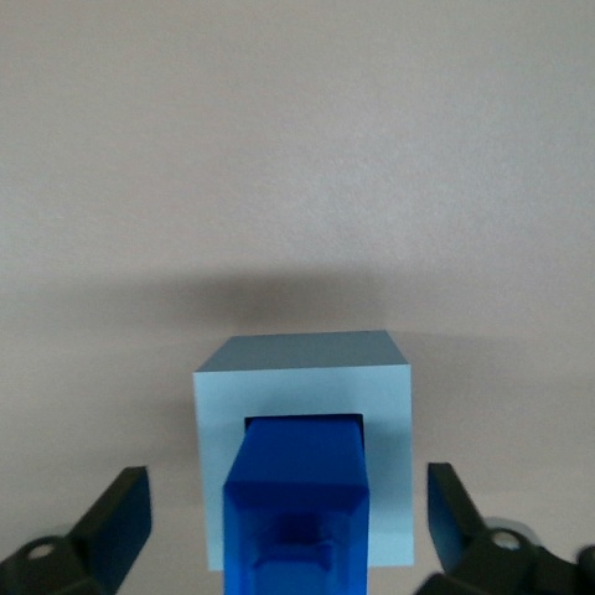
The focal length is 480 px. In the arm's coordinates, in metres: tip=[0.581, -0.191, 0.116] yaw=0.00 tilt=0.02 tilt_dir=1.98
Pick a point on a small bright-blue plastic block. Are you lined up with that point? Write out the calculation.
Small bright-blue plastic block: at (296, 492)
Going straight down, the gripper lands at: (293, 459)
Offset right in the picture ~ 0.002 m
Offset up in the picture ~ -0.005 m
Picture right, in the arm's axes = (cos(yaw), sin(yaw)) = (cos(0.00), sin(0.00)) = (1.000, 0.000)
Picture up, in the arm's axes = (-sin(yaw), cos(yaw)) = (0.000, 1.000)
Move = offset right * picture right + offset up * picture up = 0.002 * (1.000, 0.000) + (-0.005) * (0.000, 1.000) = (0.002, -0.005) m
Goal = tip + move = (0.581, -0.191) + (0.002, -0.005) = (0.583, -0.196) m
Length of the move = sqrt(0.002**2 + (-0.005)**2) = 0.005 m
Lined up (within 0.02 m)? 0.005 < 0.02, so yes
